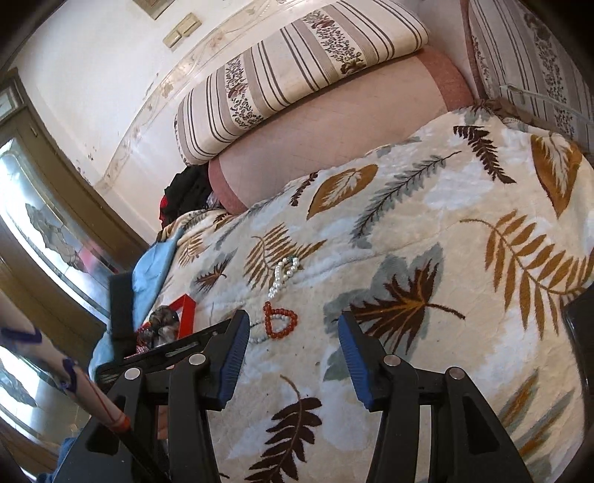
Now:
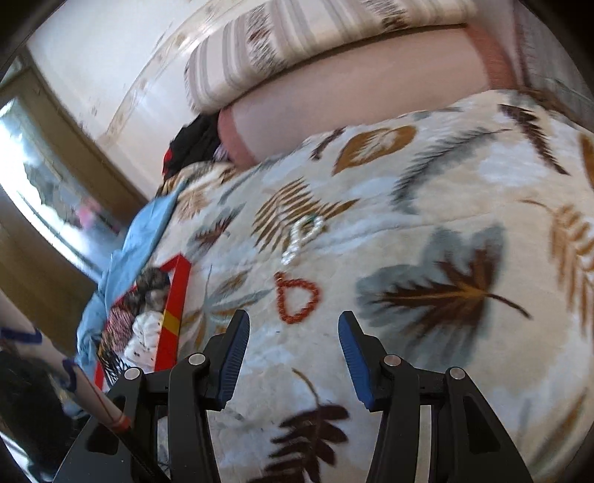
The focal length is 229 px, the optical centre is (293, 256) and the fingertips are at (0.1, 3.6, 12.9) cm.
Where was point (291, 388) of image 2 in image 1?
[280, 389]
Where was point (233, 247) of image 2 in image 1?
[229, 287]
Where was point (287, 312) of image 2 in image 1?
[274, 334]
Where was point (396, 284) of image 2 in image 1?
[352, 304]
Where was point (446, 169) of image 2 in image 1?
[398, 203]
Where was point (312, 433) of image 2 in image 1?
[297, 422]
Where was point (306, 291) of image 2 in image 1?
[287, 317]
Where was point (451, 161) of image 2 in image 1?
[403, 195]
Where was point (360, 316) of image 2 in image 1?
[325, 331]
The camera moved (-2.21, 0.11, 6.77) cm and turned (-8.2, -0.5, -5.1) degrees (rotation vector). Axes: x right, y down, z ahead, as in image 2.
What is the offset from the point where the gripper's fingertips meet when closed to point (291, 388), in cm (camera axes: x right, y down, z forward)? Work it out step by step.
In image 1: (280, 389)
Lens distortion: too large to triangulate
Depth by eye ≈ 16.5 cm
Right of the camera ≈ -0.1 cm
Down from the camera ≈ 10.7 cm
Offset = (right, down, depth) − fingertips = (-0.1, 10.7, 16.5) − (0.1, 3.6, 12.9) = (-0.2, 7.1, 3.6) cm
Between the fingers? no
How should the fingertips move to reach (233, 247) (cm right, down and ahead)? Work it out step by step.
In image 1: (229, 287)
Lens distortion: small
Corrected for the turn = (229, 287) rotated by (8.2, 0.5, 5.1) degrees = (231, 248)
Parallax in x = 231 − 233 = -2 px, too small to triangulate
Depth by eye ≈ 32.2 cm
Right of the camera ≈ -8.6 cm
Down from the camera ≈ -1.3 cm
Offset = (right, down, depth) − fingertips = (-8.6, -1.3, 32.2) − (0.1, 3.6, 12.9) = (-8.7, -4.9, 19.3) cm
Between the fingers? no
